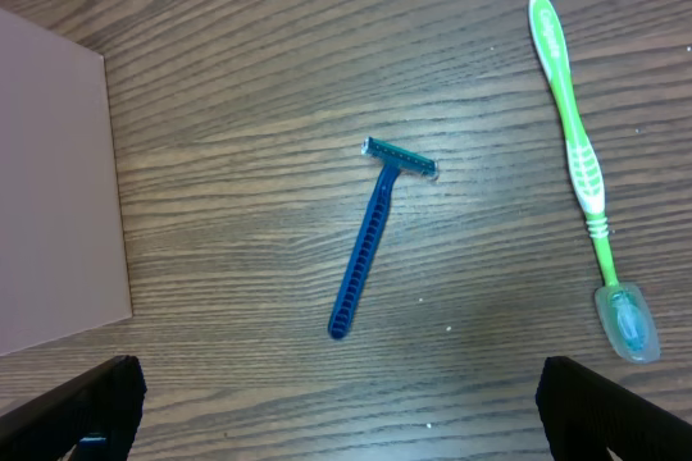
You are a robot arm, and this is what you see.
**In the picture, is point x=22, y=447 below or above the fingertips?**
Below

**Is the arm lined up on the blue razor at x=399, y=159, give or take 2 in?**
Yes

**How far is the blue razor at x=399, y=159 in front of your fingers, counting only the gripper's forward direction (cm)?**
Approx. 15 cm

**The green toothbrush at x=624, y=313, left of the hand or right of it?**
Right

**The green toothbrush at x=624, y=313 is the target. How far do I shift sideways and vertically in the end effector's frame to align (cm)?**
Right: 13 cm / down: 4 cm

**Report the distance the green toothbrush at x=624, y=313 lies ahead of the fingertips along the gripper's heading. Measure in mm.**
Approx. 86 mm

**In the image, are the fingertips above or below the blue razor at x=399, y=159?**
Below

